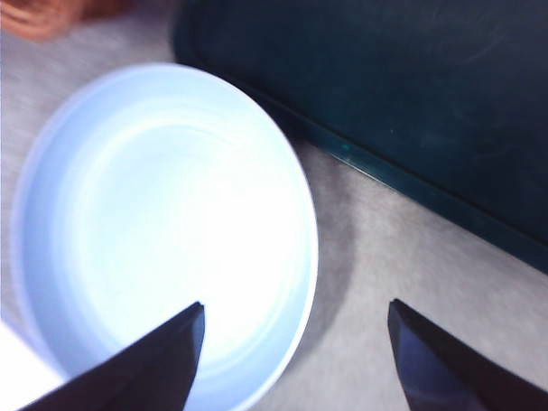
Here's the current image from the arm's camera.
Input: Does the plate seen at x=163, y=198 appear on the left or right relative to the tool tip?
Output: left
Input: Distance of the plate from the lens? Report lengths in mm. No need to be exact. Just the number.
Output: 253
